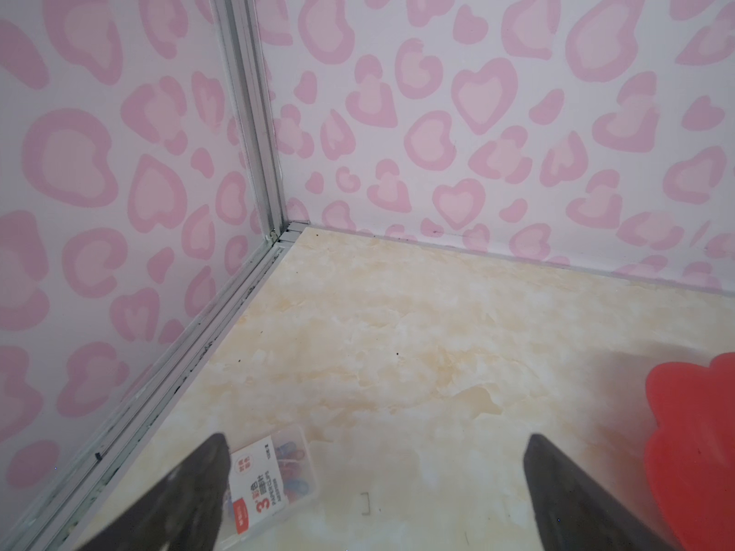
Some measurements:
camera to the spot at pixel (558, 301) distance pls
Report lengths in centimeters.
37.5 cm
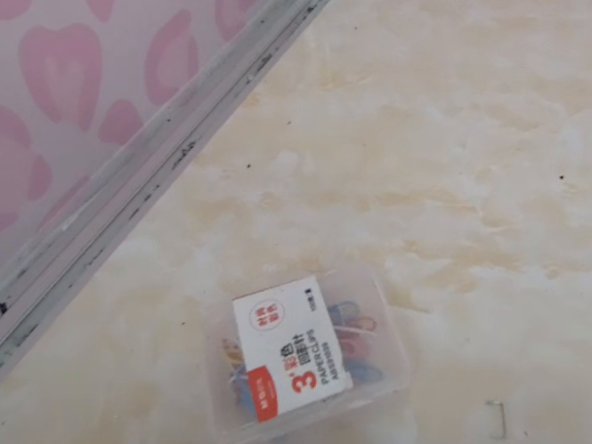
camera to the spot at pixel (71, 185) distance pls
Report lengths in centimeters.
38.1 cm
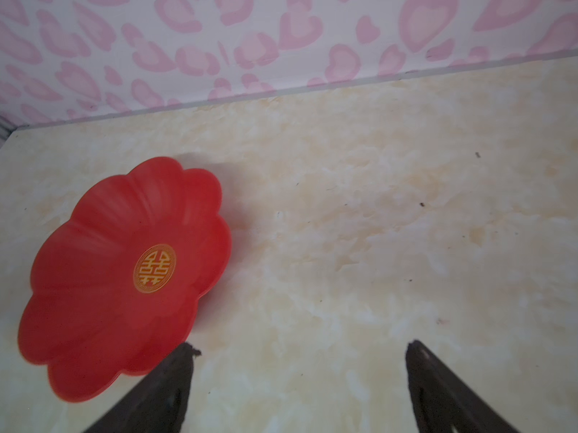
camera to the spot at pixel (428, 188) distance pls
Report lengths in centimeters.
28.3 cm
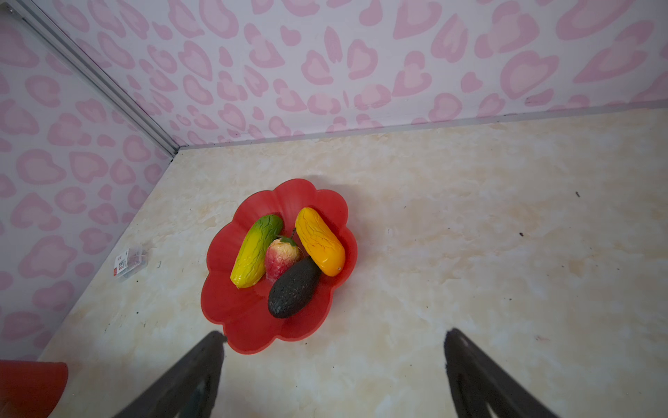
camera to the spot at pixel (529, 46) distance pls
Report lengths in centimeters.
35.0 cm
